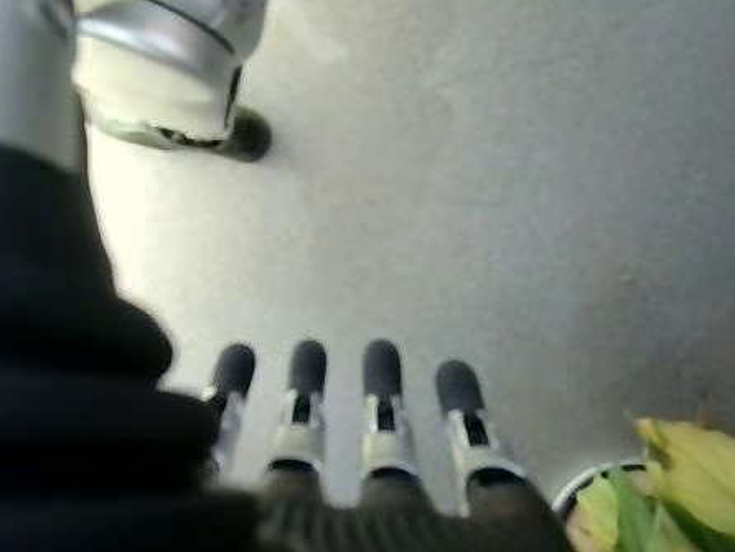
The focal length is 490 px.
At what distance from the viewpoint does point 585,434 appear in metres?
0.618

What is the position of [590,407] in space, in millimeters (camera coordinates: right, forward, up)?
(264, 611, -157)

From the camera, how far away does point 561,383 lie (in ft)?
1.977

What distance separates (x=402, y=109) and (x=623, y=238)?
0.283 m

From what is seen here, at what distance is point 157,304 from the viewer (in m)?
0.512

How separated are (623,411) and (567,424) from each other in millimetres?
68

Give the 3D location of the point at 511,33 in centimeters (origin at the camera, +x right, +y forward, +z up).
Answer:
(14.2, 52.5, 24.1)

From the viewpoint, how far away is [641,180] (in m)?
0.575

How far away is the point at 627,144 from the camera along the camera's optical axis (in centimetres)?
56.7

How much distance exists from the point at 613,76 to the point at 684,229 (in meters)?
0.186

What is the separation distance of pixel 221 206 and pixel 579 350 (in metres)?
0.436

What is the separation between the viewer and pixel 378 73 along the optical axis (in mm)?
510

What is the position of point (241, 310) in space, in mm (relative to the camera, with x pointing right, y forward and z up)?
(-138, 531, -37)

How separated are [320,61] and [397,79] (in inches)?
3.14

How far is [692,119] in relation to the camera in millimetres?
572

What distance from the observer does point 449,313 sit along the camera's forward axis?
56.9 centimetres

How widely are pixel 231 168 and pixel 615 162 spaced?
40.8cm

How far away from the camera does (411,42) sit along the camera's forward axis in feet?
1.672
